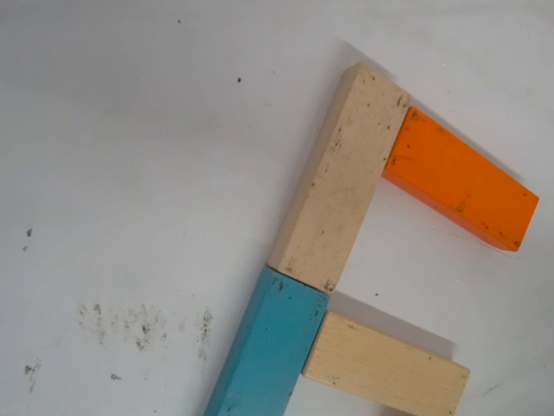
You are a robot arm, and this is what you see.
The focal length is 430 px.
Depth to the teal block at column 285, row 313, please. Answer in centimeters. 17.8 centimeters
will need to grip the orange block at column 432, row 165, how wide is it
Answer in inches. 1.3 inches
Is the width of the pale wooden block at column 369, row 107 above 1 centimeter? Yes
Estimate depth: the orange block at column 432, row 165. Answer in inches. 7.7 inches
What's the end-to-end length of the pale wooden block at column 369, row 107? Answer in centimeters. 8.8 centimeters
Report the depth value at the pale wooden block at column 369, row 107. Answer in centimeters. 18.0 centimeters
